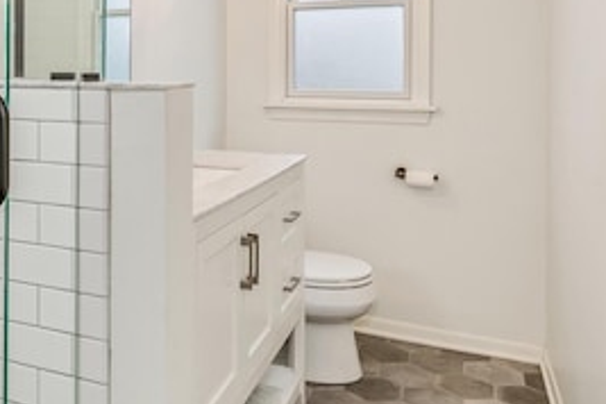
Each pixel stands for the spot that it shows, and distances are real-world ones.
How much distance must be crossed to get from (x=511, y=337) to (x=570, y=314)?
0.96 metres

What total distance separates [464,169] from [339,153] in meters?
0.58

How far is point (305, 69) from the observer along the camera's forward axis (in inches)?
143

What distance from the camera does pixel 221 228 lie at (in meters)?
1.70

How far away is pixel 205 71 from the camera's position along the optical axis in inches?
132

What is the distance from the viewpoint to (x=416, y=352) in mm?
3513

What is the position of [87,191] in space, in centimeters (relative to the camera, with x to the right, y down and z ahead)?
(-46, -2, 136)

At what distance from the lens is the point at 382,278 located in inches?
144

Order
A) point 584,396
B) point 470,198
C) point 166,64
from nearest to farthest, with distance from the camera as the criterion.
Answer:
1. point 584,396
2. point 166,64
3. point 470,198

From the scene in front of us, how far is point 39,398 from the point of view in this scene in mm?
1457

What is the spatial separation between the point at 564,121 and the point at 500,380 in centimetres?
118

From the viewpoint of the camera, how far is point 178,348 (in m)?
1.45

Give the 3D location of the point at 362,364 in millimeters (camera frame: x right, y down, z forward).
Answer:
(223, 708, 3313)

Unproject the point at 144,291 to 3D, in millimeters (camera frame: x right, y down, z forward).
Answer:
(-333, 185, 1382)

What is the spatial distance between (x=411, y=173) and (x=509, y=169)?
420 mm

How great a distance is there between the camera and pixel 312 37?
3.59 metres

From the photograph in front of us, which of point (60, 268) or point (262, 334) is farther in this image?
point (262, 334)

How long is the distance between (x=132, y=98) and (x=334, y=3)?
2.41 metres

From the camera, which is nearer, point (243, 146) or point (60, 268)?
point (60, 268)

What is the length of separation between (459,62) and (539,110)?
40cm

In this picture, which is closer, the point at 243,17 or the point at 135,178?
the point at 135,178

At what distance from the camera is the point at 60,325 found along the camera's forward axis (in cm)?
142

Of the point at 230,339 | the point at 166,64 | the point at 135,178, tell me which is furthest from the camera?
the point at 166,64
